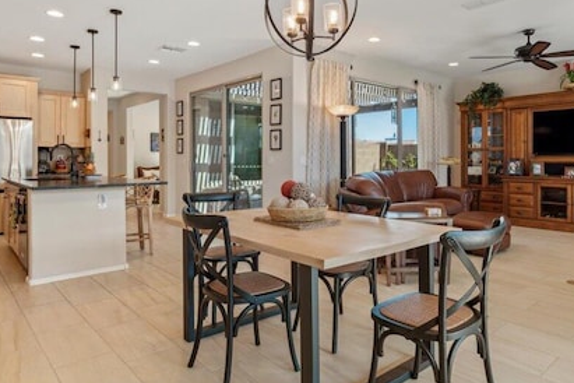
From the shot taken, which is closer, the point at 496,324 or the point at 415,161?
the point at 496,324

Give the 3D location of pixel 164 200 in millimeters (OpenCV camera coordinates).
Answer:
(-2348, 143, 8282)

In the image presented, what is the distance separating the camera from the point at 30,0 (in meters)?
4.05

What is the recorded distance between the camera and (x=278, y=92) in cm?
549

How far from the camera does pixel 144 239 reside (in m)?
5.49

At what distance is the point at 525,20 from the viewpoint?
166 inches

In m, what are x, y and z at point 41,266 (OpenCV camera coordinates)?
(-2.29, 0.68, 4.18)

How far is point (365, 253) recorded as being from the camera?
177cm

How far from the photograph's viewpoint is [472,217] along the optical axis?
466cm

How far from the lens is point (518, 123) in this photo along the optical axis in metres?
6.47

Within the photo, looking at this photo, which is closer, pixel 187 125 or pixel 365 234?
pixel 365 234

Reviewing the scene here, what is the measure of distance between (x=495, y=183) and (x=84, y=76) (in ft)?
24.4

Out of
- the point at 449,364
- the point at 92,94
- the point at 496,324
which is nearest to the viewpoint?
the point at 449,364

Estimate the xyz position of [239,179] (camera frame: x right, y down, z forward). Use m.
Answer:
(-0.74, -0.21, 6.78)

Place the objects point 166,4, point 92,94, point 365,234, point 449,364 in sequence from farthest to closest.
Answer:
point 92,94
point 166,4
point 365,234
point 449,364

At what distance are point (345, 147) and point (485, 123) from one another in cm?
283

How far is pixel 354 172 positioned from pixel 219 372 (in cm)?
434

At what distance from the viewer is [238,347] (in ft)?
8.95

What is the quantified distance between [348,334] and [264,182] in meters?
3.38

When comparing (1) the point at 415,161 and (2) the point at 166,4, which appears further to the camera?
(1) the point at 415,161

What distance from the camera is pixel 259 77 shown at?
595 cm

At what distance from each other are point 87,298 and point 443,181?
19.5ft

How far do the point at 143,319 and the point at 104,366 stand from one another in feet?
2.24
